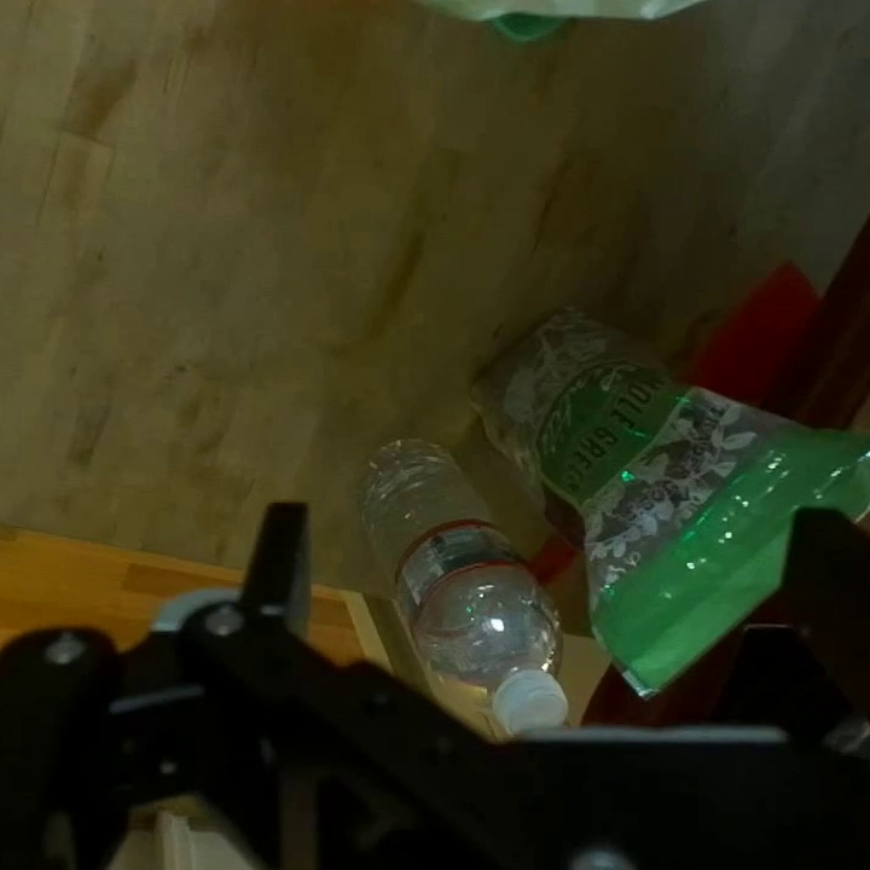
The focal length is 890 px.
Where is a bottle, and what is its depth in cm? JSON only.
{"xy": [480, 614], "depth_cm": 37.2}
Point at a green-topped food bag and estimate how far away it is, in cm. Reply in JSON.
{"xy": [673, 475], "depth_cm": 36.4}
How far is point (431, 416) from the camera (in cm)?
50.5
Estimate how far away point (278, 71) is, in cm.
40.7
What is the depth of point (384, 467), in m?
0.487
